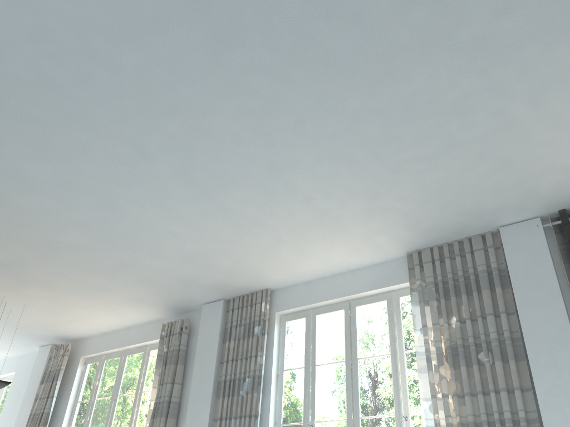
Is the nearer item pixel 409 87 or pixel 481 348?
pixel 409 87

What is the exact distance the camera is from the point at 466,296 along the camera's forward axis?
4.78 meters

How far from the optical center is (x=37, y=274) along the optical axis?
6307 mm

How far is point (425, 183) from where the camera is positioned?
435cm

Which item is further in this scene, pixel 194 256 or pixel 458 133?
pixel 194 256

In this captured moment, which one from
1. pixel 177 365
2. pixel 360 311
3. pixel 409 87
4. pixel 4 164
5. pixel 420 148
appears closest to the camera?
pixel 409 87

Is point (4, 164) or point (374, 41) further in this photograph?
point (4, 164)

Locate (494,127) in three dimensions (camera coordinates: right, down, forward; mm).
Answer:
(1587, -700, 3747)

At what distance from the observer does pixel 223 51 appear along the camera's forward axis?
10.7 feet

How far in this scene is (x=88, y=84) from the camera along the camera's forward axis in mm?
3566

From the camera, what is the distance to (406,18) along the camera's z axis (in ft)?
9.86

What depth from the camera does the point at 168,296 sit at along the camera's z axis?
6694mm

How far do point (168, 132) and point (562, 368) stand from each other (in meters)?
3.70

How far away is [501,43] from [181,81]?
214 centimetres

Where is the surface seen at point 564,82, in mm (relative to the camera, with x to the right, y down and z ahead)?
(1897, -937, 3354)

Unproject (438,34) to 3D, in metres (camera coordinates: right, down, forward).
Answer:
(0.96, -1.16, 3.09)

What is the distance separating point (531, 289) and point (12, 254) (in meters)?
5.63

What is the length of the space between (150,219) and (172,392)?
8.46 ft

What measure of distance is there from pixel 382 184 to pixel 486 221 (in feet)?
3.99

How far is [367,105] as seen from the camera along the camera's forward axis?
361 cm

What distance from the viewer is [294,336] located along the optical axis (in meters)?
5.97

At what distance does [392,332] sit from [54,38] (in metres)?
4.10

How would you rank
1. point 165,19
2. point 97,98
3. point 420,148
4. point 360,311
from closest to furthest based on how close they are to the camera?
point 165,19
point 97,98
point 420,148
point 360,311
